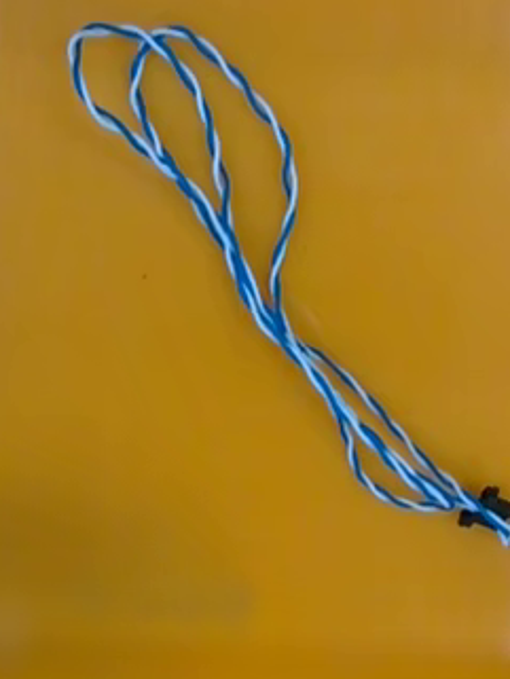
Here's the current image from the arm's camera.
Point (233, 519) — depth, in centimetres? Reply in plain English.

Maybe 21.5 centimeters.

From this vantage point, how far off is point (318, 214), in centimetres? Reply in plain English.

Roughly 19.6 centimeters from the viewpoint.

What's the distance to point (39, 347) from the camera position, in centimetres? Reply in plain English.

20.8 centimeters.

